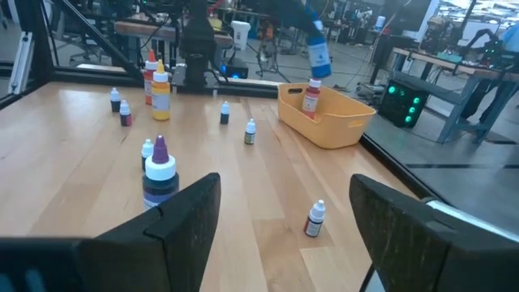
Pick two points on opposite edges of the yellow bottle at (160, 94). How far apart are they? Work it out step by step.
True size ≈ 11.6 cm
Endpoints: (160, 60), (160, 120)
Size in pixels = 120 - 60 = 60 px
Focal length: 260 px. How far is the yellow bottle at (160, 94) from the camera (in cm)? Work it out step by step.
Distance from the camera = focal length × true size / size in pixels = 260 × 11.6 / 60 = 50.3 cm
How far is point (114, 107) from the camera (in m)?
0.530
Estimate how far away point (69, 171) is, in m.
0.351
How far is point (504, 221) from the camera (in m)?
1.752
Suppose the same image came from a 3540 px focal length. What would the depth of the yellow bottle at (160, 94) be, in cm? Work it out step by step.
Distance from the camera = focal length × true size / size in pixels = 3540 × 11.6 / 60 = 684.4 cm
